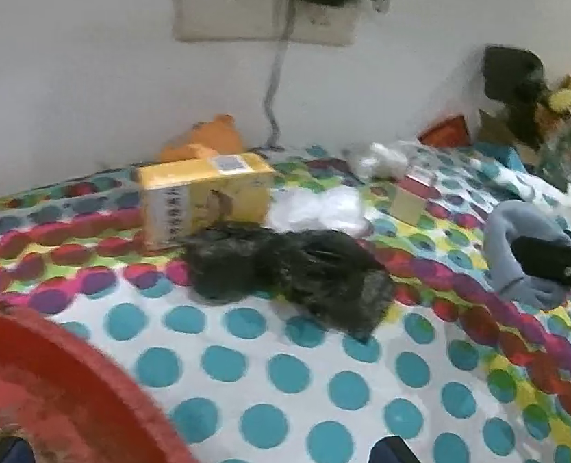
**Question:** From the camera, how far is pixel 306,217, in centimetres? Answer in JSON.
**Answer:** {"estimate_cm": 26.8}

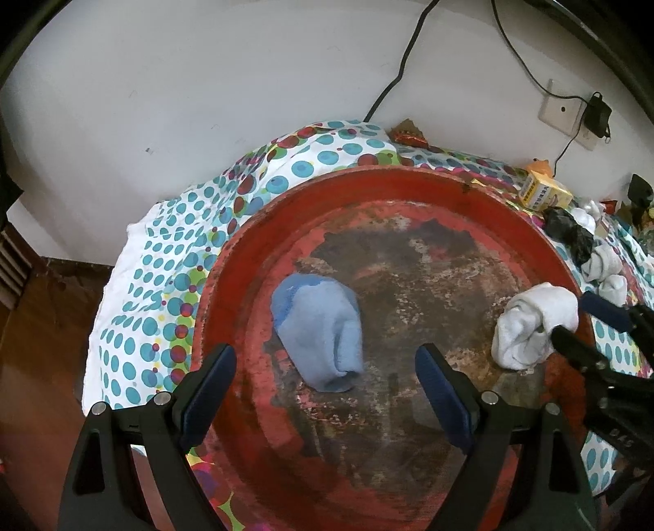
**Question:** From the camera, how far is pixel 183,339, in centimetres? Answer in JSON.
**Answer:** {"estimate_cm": 27.3}

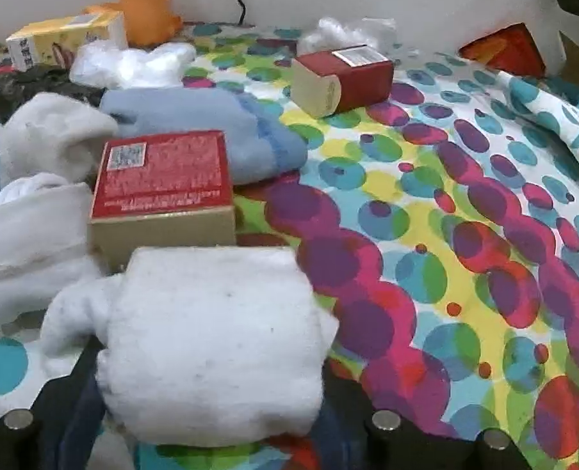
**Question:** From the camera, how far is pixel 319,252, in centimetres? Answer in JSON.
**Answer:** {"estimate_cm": 16.1}

